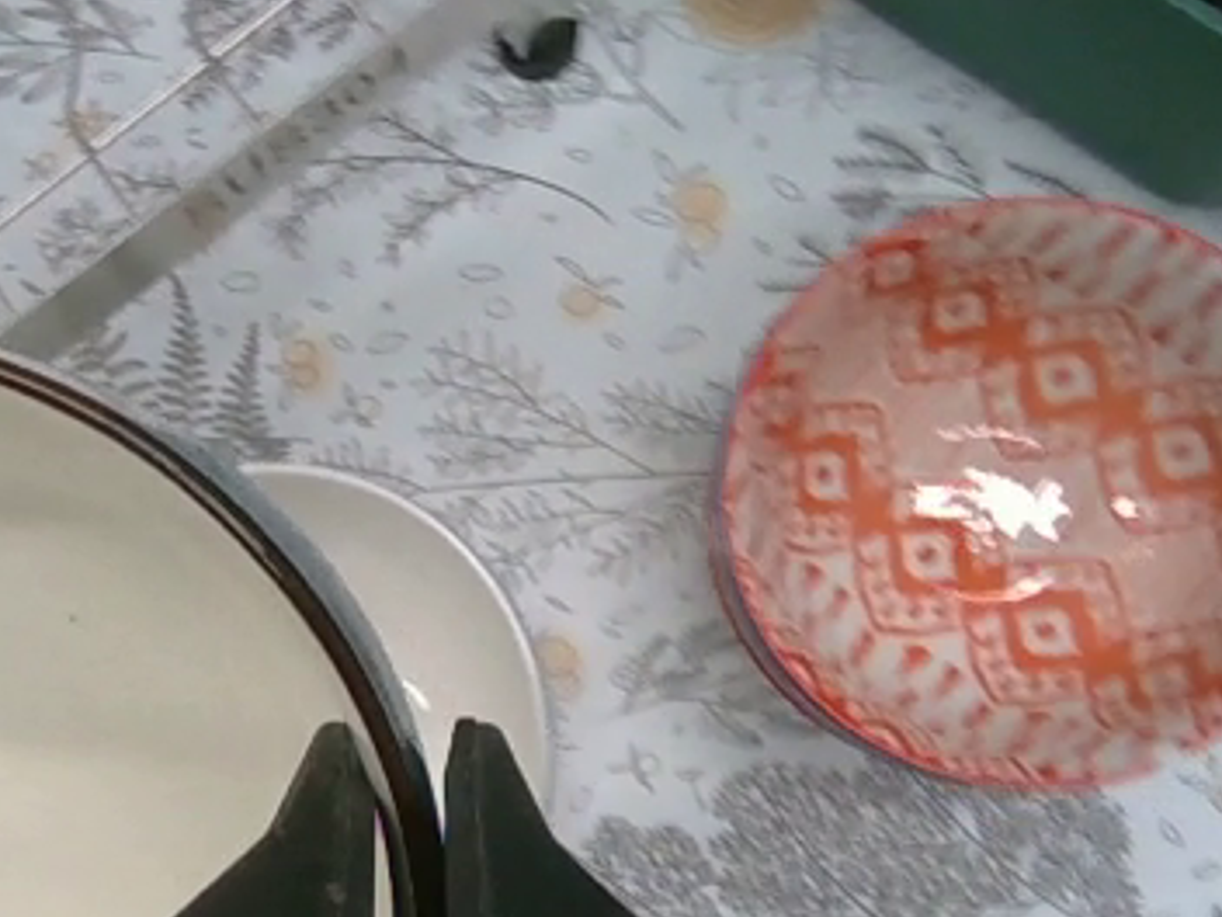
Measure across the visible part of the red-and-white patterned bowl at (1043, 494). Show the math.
True size ~ 11.6 cm
Edges: (1039, 199), (1039, 786)
Apparent size = 786 - 199 = 587 px
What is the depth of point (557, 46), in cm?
37.5
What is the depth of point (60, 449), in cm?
13.7
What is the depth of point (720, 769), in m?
0.356
